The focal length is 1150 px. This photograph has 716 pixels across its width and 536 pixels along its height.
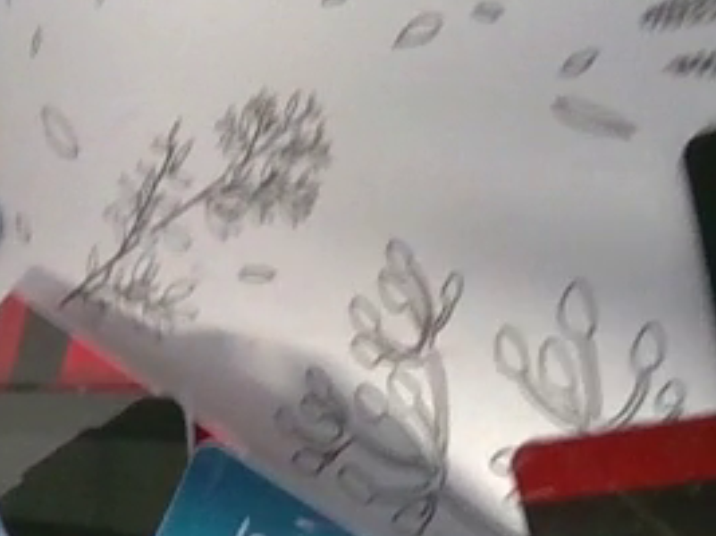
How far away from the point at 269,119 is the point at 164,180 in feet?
0.066

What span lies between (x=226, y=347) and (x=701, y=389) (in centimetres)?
6.3

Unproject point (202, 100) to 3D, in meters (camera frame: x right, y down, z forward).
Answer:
(-0.022, -0.023, 0.159)

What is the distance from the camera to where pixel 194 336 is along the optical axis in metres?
0.164

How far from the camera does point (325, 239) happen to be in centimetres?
15.1

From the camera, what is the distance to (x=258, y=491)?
0.463 ft

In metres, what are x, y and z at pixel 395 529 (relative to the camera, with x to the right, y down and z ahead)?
(0.004, 0.033, 0.149)

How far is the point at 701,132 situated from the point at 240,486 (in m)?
0.066

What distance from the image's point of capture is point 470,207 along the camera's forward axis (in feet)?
0.459

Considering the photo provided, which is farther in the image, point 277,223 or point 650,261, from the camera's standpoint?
point 277,223

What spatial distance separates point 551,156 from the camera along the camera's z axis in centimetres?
13.4

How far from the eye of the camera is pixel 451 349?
0.469 ft

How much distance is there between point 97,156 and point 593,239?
0.250ft

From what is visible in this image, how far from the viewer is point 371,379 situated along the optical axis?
149 millimetres

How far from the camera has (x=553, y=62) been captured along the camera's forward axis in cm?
13.3

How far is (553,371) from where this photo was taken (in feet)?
0.447

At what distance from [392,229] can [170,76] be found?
4.1 cm

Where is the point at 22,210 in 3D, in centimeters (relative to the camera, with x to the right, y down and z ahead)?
(-5.4, -0.9, 18.0)

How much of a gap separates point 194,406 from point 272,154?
39mm
